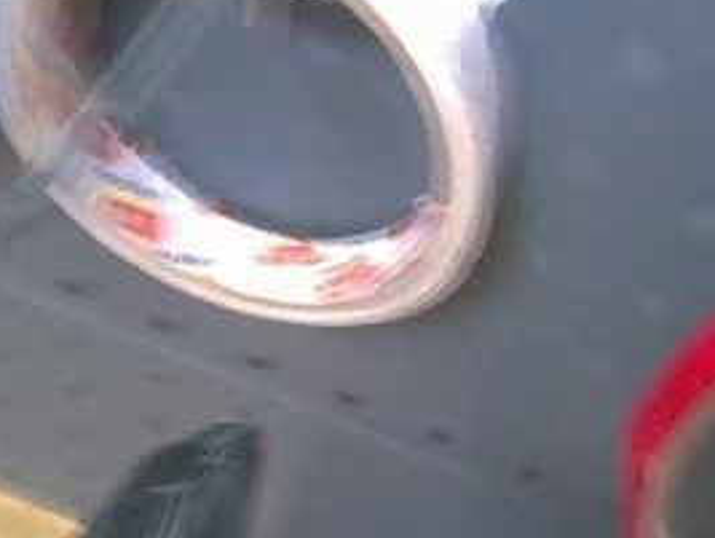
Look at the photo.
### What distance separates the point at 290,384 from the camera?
27.6 cm

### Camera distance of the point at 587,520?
27.5 cm

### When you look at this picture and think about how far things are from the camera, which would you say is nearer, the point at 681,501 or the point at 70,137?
the point at 70,137

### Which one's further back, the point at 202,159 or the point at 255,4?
the point at 202,159

